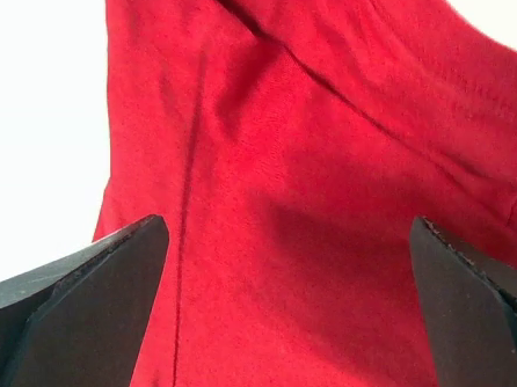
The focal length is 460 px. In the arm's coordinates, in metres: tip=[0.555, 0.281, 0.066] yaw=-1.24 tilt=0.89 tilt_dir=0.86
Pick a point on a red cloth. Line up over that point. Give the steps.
Red cloth: at (305, 103)
Going straight down, the gripper lands at: (320, 213)
Error right in the picture ≈ -0.009 m
Error up in the picture ≈ 0.039 m
Picture right, in the arm's axes = (cos(yaw), sin(yaw)) = (cos(-1.24), sin(-1.24)) = (0.325, -0.946)
Picture up, in the arm's axes = (-sin(yaw), cos(yaw)) = (0.946, 0.325)
Move = error right · picture right + error up · picture up = -0.009 · (0.325, -0.946) + 0.039 · (0.946, 0.325) = (0.034, 0.021) m
Goal = tip + move = (0.555, 0.281) + (0.034, 0.021) = (0.589, 0.302) m
Length of the move = √(0.034² + 0.021²) = 0.040 m
Lined up before moving (within 0.02 m)? 0.040 ≥ 0.02, so no
